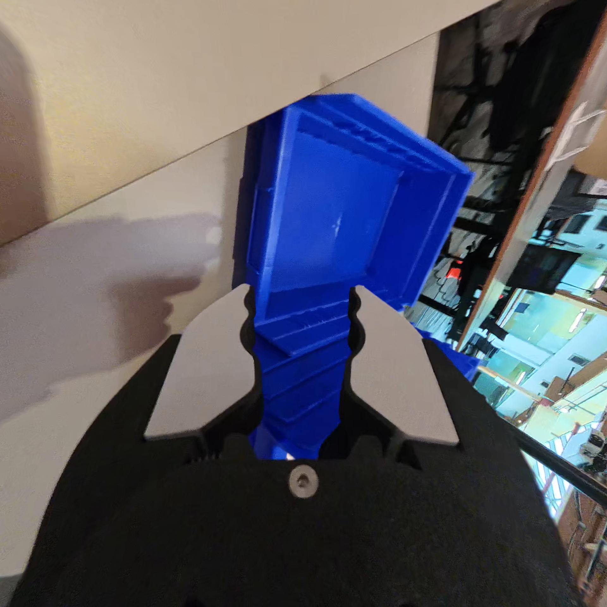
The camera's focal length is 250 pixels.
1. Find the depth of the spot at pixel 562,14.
45.3 in
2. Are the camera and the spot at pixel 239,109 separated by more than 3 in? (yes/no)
Yes
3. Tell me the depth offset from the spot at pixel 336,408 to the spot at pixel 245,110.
-2.6 in
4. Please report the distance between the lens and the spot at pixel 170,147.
5.1 in
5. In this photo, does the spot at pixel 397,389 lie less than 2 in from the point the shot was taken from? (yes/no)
No
